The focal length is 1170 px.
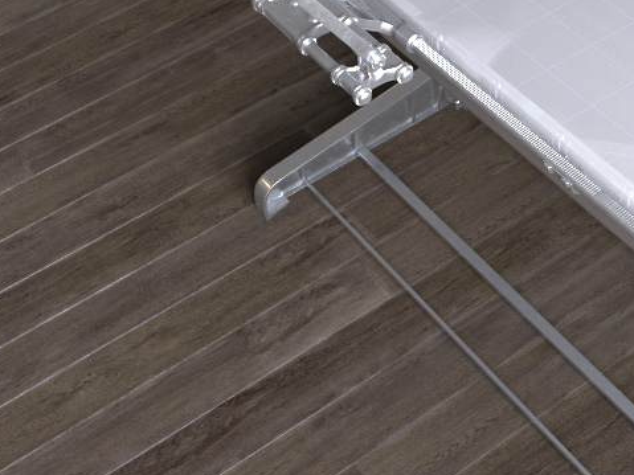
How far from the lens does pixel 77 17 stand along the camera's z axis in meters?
2.54

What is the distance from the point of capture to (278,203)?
211 cm

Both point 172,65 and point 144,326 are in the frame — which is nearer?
point 144,326

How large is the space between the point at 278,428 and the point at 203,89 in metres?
0.81

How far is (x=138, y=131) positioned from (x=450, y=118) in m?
0.60

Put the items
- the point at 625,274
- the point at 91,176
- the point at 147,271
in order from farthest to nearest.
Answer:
the point at 91,176 > the point at 147,271 > the point at 625,274

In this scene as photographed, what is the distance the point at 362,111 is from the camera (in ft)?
6.88

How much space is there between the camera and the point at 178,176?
7.20 ft

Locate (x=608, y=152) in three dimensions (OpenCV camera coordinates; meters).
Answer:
(0.26, -0.08, 1.03)

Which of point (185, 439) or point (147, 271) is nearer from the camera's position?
point (185, 439)

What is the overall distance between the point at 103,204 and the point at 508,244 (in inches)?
29.2

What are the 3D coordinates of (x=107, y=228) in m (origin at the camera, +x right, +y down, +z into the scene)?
(-0.37, -0.02, 2.13)

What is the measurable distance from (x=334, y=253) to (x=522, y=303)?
0.34m

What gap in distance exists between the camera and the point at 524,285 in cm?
192

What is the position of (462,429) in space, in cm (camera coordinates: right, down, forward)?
(22, 29, 176)

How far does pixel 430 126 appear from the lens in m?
2.19

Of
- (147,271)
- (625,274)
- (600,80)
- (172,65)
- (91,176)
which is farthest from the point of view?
(172,65)

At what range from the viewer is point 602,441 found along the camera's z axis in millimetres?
1716

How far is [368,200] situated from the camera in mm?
2093

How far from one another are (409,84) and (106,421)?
793 millimetres

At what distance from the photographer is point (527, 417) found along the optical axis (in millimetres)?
1751

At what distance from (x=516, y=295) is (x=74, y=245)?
0.79 m

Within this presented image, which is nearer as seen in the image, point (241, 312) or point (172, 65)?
point (241, 312)
